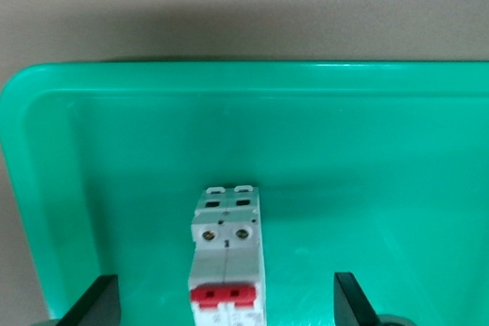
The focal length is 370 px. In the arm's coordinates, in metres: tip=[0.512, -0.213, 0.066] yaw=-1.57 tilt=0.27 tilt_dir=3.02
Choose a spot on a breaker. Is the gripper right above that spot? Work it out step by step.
Breaker: at (226, 250)
Where the gripper would land: (231, 239)
Gap right in the picture ~ -0.003 m
Gap up in the picture ~ -0.006 m
Picture right, in the arm's axes = (cos(yaw), sin(yaw)) = (cos(-1.57), sin(-1.57)) = (0.001, -1.000)
Picture up, in the arm's axes = (-sin(yaw), cos(yaw)) = (1.000, 0.001)
Move = gap right * picture right + gap up * picture up = -0.003 * (0.001, -1.000) + (-0.006) * (1.000, 0.001) = (-0.006, 0.003) m
Goal = tip + move = (0.512, -0.213) + (-0.006, 0.003) = (0.506, -0.210) m
Length of the move = sqrt((-0.006)**2 + 0.003**2) = 0.007 m
Lined up (within 0.02 m)? 0.007 < 0.02, so yes
